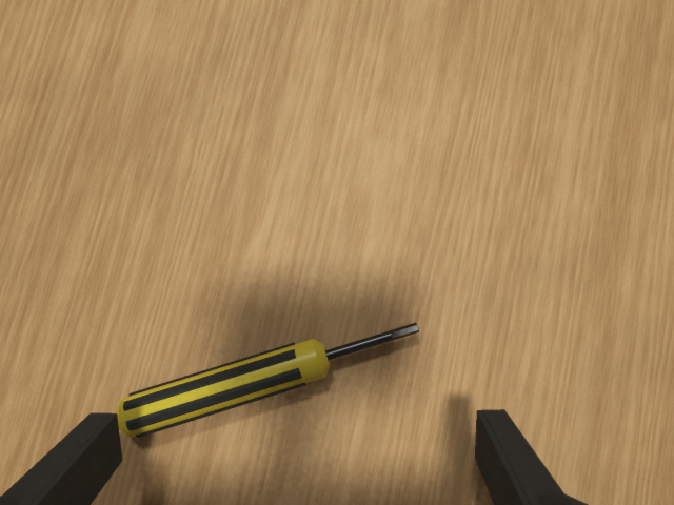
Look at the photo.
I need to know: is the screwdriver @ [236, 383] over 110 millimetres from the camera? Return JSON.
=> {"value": true}
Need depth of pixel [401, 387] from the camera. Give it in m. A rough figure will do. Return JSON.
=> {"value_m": 0.18}
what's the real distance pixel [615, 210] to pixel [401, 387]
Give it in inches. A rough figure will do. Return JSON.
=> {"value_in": 4}
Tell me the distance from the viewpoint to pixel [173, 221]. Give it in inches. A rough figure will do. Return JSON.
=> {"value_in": 8}
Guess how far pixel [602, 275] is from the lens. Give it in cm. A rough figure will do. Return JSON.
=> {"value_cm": 18}
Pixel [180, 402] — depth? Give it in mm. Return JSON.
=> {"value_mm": 168}
